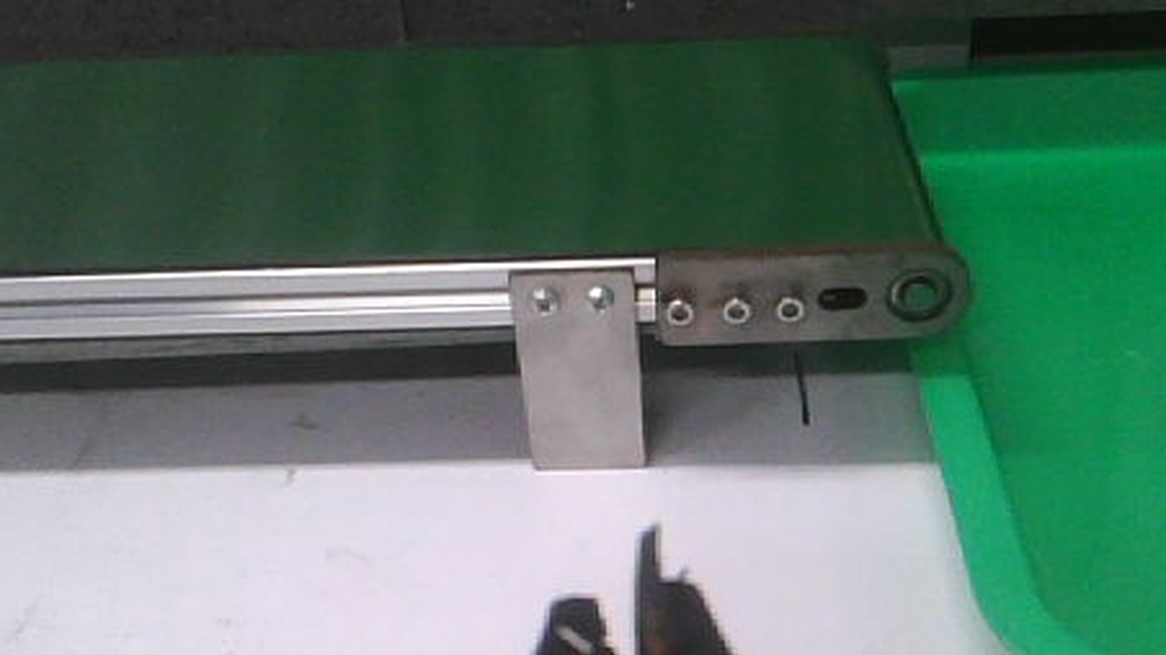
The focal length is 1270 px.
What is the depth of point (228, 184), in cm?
38.0
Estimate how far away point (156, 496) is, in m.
0.37
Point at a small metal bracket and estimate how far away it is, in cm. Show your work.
Pixel: (571, 313)
Edges: (521, 372), (637, 366)
Span in the image = √((637 - 521)² + (372 - 366)²) = 116 px
True span ≈ 3.2 cm
Depth = focal length × true span / span in the image = 1270 × 3.2 / 116 = 35.0 cm
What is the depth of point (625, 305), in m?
0.34
